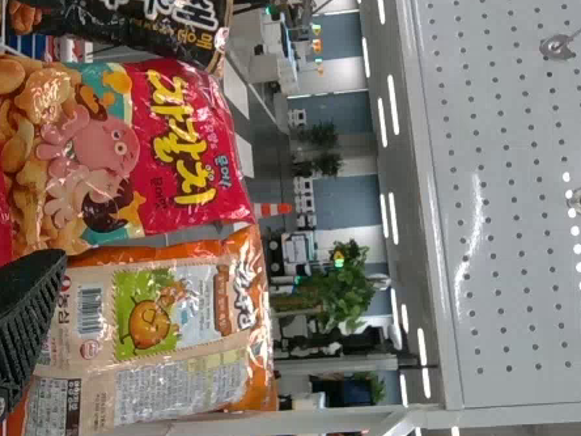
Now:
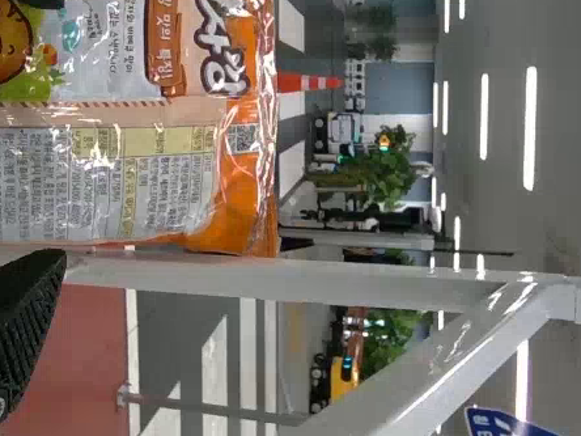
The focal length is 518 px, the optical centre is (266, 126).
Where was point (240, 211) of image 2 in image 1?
[258, 387]
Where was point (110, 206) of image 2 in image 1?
[200, 395]
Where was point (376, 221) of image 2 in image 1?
[339, 345]
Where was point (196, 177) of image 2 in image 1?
[238, 373]
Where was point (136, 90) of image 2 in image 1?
[211, 336]
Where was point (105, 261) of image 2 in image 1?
[185, 422]
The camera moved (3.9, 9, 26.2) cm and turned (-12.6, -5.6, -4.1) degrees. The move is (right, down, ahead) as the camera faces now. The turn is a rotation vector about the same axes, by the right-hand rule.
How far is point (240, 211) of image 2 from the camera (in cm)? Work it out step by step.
Same point in image 1: (258, 387)
Lens distortion: small
With the camera's turn undone = (258, 387) rotated by (12.6, 5.6, 4.1) degrees = (294, 257)
Shift in x = 294 - 240 = 54 px
Pixels from centre = 294 - 266 = 28 px
Depth = (focal length * move right - pixels from centre * move ahead) / shift = (518 * 3.9 - 28 * 26.2) / 54 = (2020.2 - 733.6) / 54 = 1286.6 / 54 = 23.8 cm
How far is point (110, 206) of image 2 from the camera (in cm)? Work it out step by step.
Same point in image 1: (200, 395)
Lens distortion: small
With the camera's turn undone = (200, 395) rotated by (12.6, 5.6, 4.1) degrees = (241, 259)
Shift in x = 241 - 110 = 131 px
Pixels from centre = 241 - 266 = -25 px
Depth = (focal length * move right - pixels from centre * move ahead) / shift = (518 * 3.9 - (-25) * 26.2) / 131 = (2020.2 - (-655)) / 131 = 2675.2 / 131 = 20.4 cm
